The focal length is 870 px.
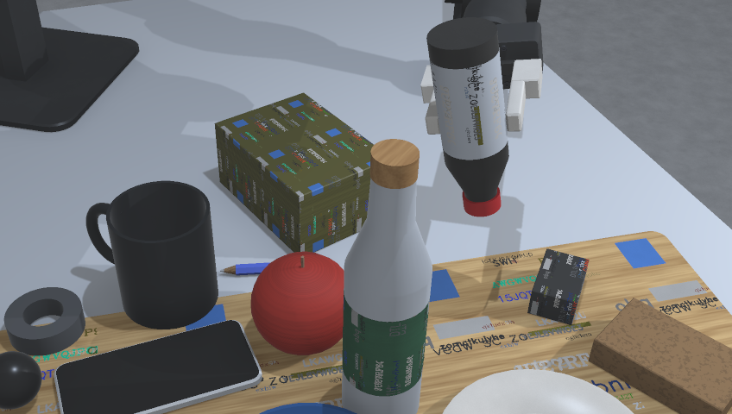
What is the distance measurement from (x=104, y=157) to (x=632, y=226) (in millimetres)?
550

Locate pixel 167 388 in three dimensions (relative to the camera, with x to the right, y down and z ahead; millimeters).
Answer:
(-152, 139, 669)

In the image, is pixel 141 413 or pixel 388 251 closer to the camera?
pixel 388 251

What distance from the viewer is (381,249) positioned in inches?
22.03

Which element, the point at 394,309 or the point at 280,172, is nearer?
the point at 394,309

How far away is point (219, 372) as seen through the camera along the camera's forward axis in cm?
68.3

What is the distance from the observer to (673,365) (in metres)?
0.678

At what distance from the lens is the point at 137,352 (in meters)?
0.697

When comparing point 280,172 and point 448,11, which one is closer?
point 280,172

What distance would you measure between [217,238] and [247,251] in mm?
35

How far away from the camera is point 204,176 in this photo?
2.979 ft

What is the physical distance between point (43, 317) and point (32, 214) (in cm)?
15.0

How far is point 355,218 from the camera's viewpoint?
82.7 cm

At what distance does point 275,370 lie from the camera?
69.7 centimetres

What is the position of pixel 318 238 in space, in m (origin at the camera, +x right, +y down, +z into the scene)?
(-0.044, 0.029, 0.809)

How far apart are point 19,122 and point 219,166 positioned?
25.2 cm

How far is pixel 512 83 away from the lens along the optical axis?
26.87 inches
